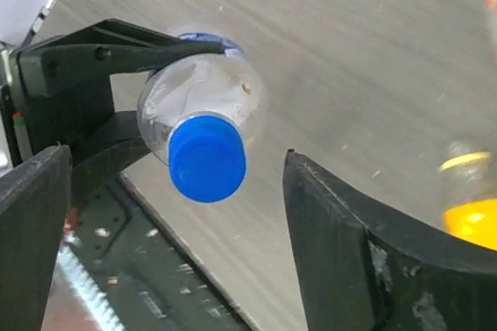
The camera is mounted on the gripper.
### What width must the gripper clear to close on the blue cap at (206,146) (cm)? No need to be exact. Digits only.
3

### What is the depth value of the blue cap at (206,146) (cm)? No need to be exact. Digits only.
18

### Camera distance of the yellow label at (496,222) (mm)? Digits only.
306

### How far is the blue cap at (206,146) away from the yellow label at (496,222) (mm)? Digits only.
232

